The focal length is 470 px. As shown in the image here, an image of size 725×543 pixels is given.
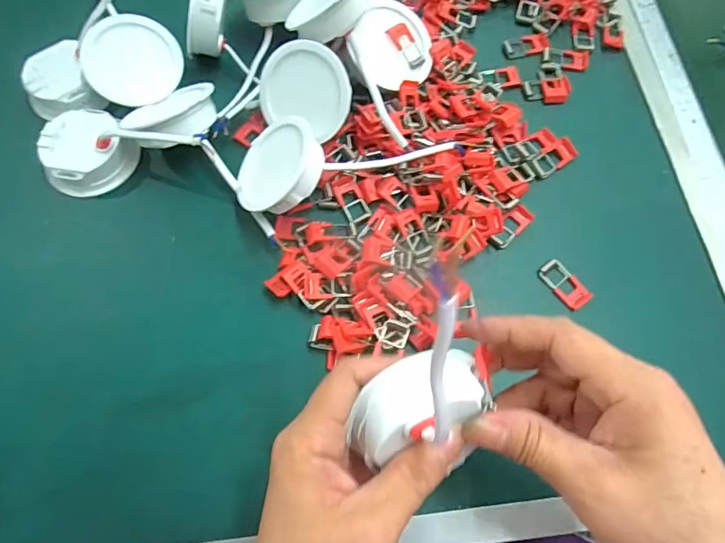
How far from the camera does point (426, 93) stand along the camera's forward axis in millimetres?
370

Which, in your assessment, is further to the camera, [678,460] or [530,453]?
[530,453]

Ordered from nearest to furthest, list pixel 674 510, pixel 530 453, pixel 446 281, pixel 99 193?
pixel 674 510
pixel 530 453
pixel 446 281
pixel 99 193

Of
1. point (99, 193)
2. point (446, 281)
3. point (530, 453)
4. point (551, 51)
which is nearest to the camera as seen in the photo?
point (530, 453)

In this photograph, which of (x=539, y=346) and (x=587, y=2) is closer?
(x=539, y=346)

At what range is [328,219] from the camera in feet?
1.147

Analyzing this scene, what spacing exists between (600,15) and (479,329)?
0.339m

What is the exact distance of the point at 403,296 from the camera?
305 millimetres

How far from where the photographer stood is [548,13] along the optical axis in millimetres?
401

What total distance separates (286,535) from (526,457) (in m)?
0.102

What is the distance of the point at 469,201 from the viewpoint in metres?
0.339

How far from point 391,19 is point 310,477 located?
0.328m

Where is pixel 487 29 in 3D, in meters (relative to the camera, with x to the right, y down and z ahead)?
(0.109, -0.212, 0.408)

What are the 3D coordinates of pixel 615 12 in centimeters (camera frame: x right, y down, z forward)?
(21.8, -22.4, 40.2)

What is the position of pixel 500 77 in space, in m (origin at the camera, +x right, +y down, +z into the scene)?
(0.114, -0.160, 0.385)

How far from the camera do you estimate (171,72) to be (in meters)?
0.368

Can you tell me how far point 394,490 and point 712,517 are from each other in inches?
4.39

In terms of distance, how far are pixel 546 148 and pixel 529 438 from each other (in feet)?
0.814

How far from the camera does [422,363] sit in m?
0.210

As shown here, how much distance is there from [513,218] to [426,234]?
0.220ft

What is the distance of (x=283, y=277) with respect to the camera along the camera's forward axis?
32.0 cm

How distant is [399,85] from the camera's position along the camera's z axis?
0.354 m
